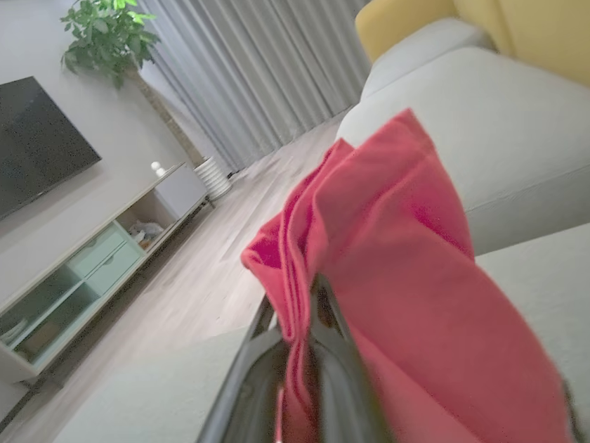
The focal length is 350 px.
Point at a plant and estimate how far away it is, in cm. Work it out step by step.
Position in the image: (114, 41)
Opposite edges: (67, 67), (137, 12)
Apparent span = √((137 − 67)² + (67 − 12)²) = 89 px
Real span ≈ 72.5 cm
Distance from the camera = focal length × real span ÷ apparent span = 350 × 72.5 ÷ 89 = 285.1 cm
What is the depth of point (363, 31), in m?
2.356
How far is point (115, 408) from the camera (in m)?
0.518
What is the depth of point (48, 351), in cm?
184.8
